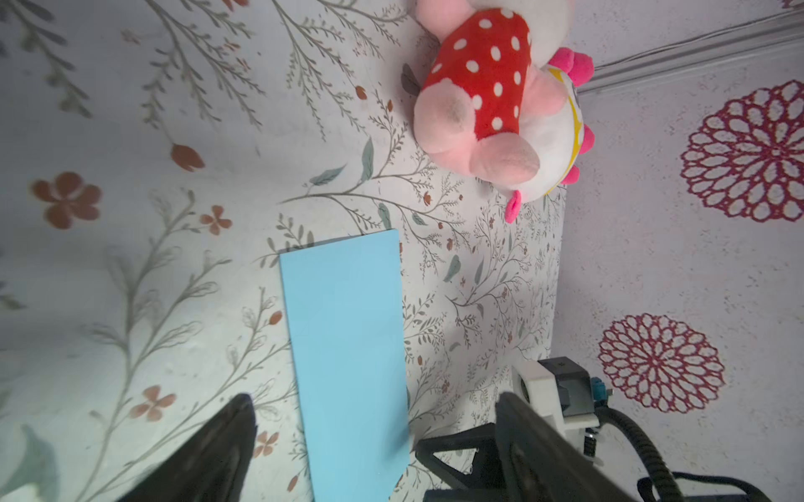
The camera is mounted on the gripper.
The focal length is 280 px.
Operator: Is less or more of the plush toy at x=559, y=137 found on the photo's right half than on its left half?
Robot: more
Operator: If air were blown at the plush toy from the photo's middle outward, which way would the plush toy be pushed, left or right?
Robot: right
